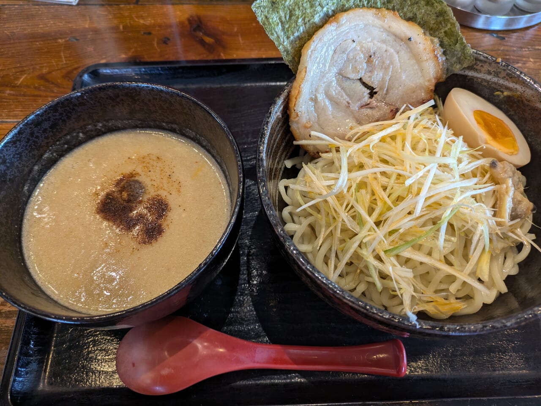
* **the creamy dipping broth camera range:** 9.6 inches
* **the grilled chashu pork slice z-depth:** 9.9 inches
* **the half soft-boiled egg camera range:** 10.1 inches
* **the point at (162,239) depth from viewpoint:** 9.3 inches
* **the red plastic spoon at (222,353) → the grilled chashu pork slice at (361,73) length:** 7.0 inches
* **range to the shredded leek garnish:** 9.0 inches
